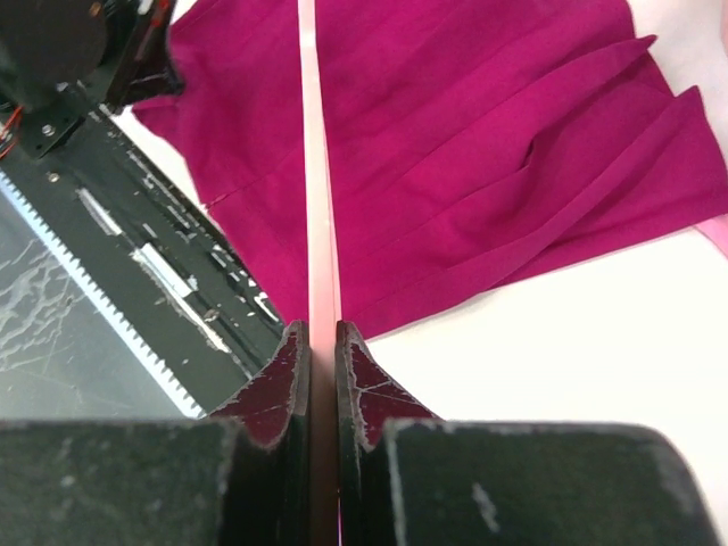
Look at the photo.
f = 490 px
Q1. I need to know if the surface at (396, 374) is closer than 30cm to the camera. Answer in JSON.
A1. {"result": false}

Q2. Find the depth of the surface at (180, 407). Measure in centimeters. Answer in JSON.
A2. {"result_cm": 43.0}

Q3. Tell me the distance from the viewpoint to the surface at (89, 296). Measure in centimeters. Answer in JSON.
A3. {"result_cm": 46.0}

